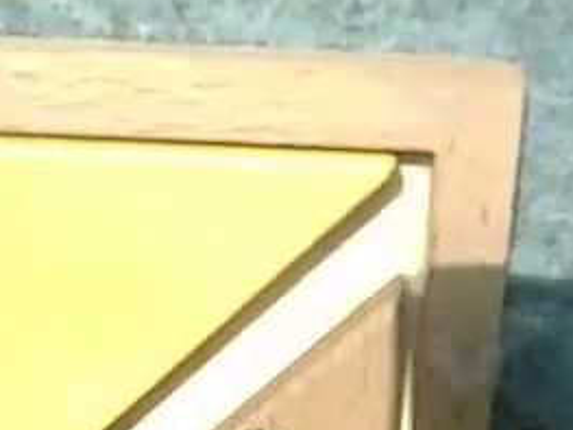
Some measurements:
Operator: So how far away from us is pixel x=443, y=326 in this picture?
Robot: 11.8 cm.
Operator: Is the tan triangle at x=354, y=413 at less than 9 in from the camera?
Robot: Yes.
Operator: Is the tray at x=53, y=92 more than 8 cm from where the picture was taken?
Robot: Yes.
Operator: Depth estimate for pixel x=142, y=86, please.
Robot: 11.2 cm.
